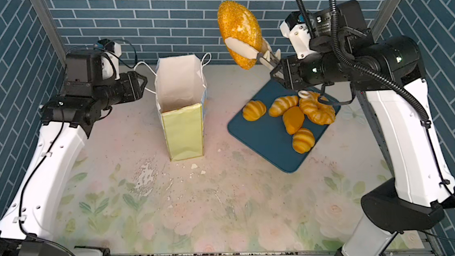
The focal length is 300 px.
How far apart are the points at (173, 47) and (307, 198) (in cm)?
73.3
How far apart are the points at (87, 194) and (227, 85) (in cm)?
62.8
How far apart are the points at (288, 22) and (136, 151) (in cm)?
65.2
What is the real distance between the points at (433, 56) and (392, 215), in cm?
62.7
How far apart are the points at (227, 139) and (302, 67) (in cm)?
51.7
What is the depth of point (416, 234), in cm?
82.6
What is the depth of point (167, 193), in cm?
90.5
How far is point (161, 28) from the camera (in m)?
1.154
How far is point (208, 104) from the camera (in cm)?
112.1
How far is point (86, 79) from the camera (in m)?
0.558
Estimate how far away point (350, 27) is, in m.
0.454
